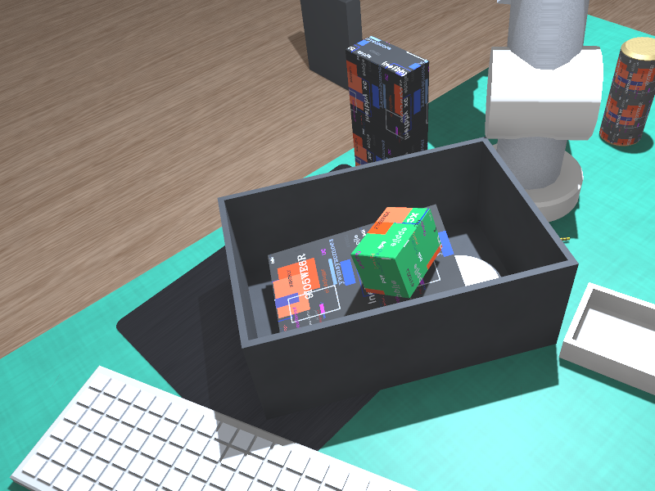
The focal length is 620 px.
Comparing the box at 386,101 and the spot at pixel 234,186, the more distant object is the spot at pixel 234,186.
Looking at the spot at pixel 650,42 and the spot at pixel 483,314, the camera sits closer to the spot at pixel 483,314.
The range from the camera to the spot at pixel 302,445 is 56.2 cm.
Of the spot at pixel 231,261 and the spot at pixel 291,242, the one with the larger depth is the spot at pixel 291,242.
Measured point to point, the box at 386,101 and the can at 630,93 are 32.5 cm apart.
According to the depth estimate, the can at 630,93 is 77.0 cm from the camera.
